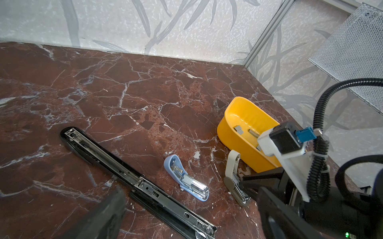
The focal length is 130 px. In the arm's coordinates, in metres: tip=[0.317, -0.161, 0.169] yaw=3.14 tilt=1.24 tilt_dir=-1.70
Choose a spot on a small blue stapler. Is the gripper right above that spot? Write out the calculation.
Small blue stapler: pixel (185, 183)
Spot straight below the gripper: (151, 227)
Gap right in the image ≈ 0.046 m
Gap up in the image ≈ 0.061 m
Image right, in the arm's axes = (cos(yaw), sin(yaw)) = (cos(3.14), sin(3.14)) = (-1.000, 0.002)
Image up, in the arm's axes = (-sin(yaw), cos(yaw)) = (-0.002, -1.000)
Move = gap right · image right + gap up · image up = 0.046 · (-1.000, 0.002) + 0.061 · (-0.002, -1.000) = (-0.046, -0.061) m
New position = tip + move = (0.317, -0.161) + (-0.046, -0.061) = (0.271, -0.222) m
Length of the move = √((-0.046)² + (-0.061)²) = 0.076 m
Lined up (within 0.02 m)? 0.076 ≥ 0.02, so no
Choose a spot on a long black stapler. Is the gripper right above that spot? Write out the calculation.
Long black stapler: pixel (115, 163)
Spot straight below the gripper: (151, 227)
Gap right in the image ≈ -0.075 m
Gap up in the image ≈ 0.074 m
Image right, in the arm's axes = (cos(yaw), sin(yaw)) = (cos(3.14), sin(3.14)) = (-1.000, 0.002)
Image up, in the arm's axes = (-sin(yaw), cos(yaw)) = (-0.002, -1.000)
Move = gap right · image right + gap up · image up = -0.075 · (-1.000, 0.002) + 0.074 · (-0.002, -1.000) = (0.075, -0.074) m
New position = tip + move = (0.317, -0.161) + (0.075, -0.074) = (0.392, -0.235) m
Length of the move = √(0.075² + (-0.074)²) = 0.105 m
Lined up (within 0.02 m)? 0.105 ≥ 0.02, so no
